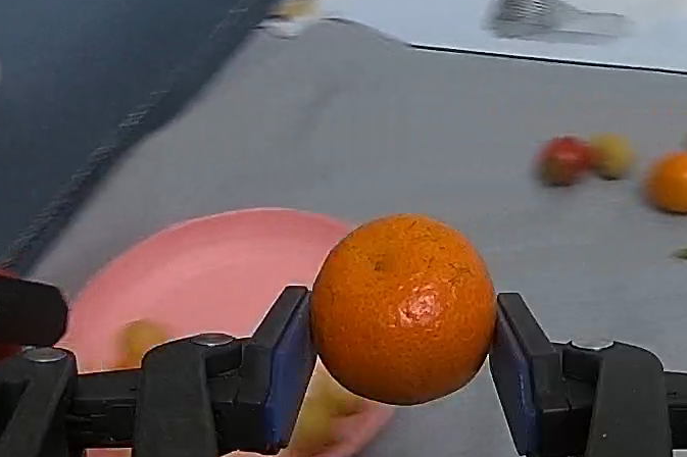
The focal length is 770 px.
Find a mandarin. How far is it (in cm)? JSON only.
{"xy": [402, 309], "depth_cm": 12.3}
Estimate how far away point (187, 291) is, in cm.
42.8
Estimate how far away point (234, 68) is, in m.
0.638
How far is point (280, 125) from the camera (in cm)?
55.8
